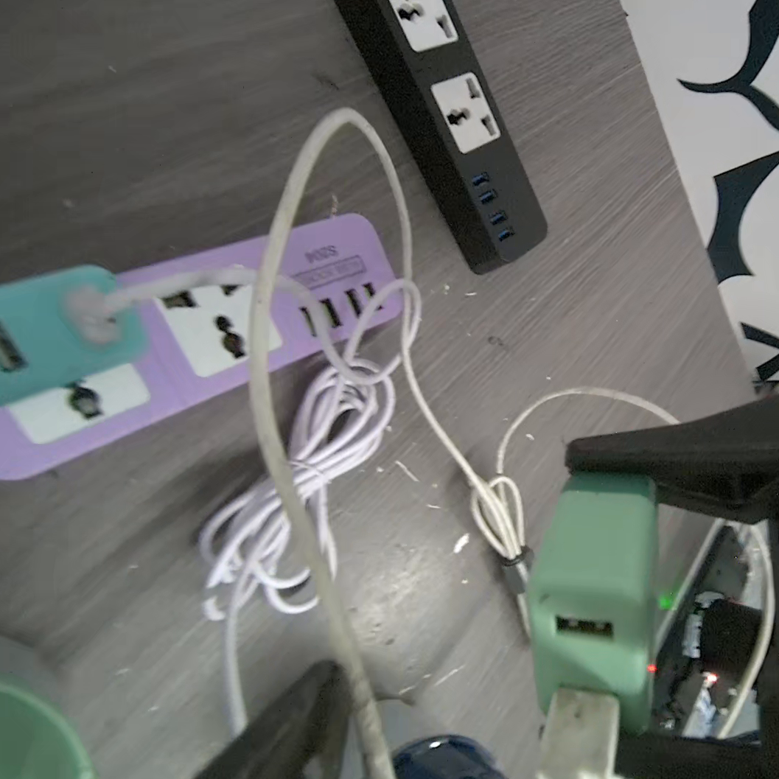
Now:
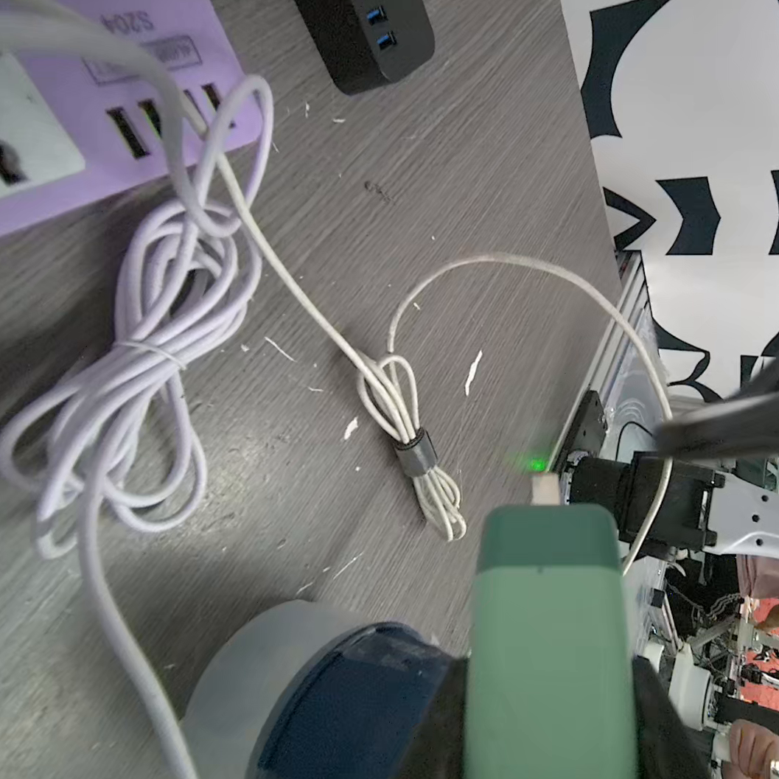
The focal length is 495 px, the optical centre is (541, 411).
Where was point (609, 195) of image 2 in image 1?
[747, 329]
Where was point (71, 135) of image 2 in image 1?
[276, 325]
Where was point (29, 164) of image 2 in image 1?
[250, 346]
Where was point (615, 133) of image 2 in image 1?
[747, 273]
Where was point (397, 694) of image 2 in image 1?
out of view
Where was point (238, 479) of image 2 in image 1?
[361, 578]
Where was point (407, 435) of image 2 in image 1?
[513, 552]
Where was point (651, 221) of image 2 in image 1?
out of view
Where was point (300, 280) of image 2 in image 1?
[428, 416]
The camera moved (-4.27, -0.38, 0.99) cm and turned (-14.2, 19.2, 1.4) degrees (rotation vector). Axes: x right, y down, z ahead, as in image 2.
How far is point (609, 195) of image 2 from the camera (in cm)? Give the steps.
Match in image 1: (747, 329)
Lens distortion: small, but non-square pixels can throw off triangulation
Depth by eye ~ 61.1 cm
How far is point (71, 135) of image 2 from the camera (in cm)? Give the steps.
Match in image 1: (276, 325)
Lens distortion: small, but non-square pixels can throw off triangulation
Depth by eye ~ 13.5 cm
